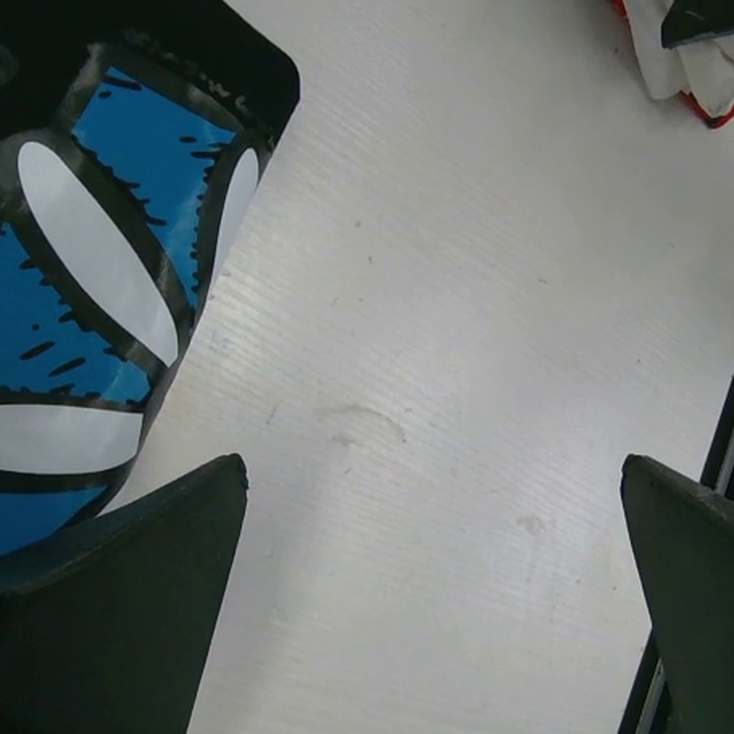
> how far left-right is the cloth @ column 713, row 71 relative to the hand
169 millimetres to the right
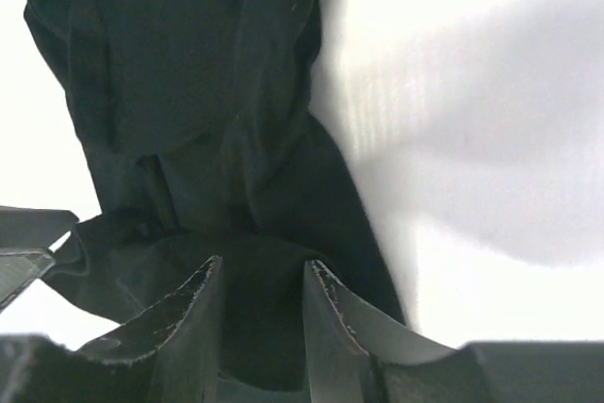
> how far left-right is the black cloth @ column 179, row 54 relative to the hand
42 millimetres to the left
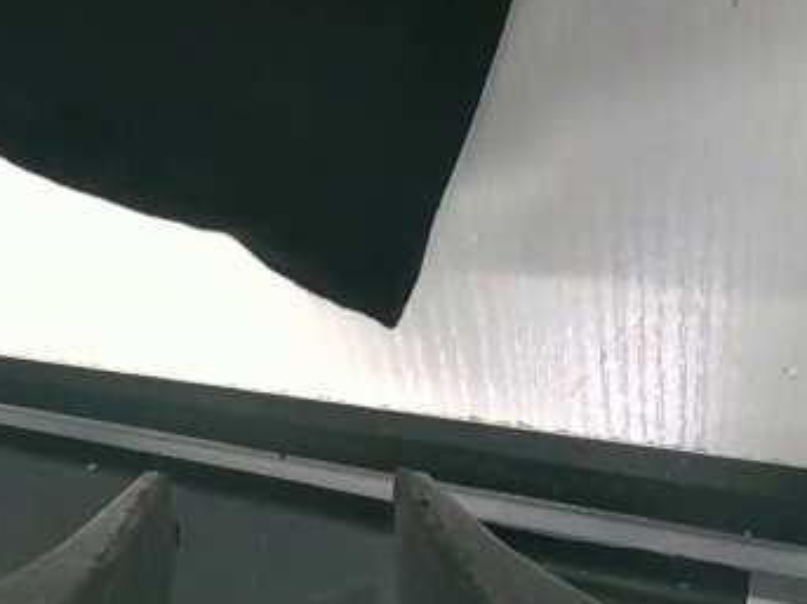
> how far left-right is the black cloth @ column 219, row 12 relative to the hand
11 millimetres to the left
